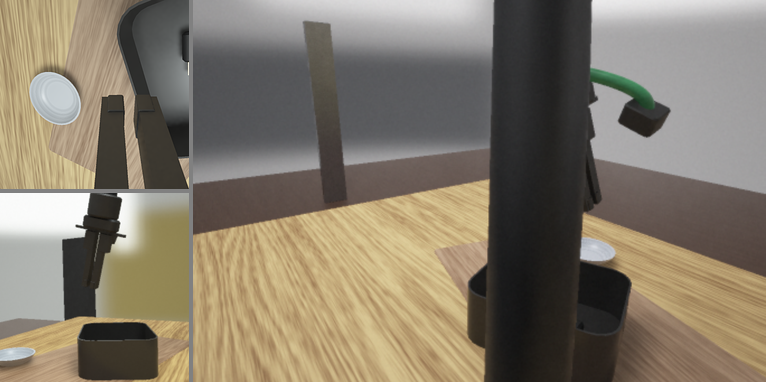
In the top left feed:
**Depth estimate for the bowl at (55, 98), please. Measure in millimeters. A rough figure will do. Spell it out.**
Three hundred fifty-five millimetres.

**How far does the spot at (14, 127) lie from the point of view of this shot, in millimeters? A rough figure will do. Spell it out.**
Four hundred thirty-five millimetres.

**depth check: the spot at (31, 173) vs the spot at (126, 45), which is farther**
The spot at (31, 173).

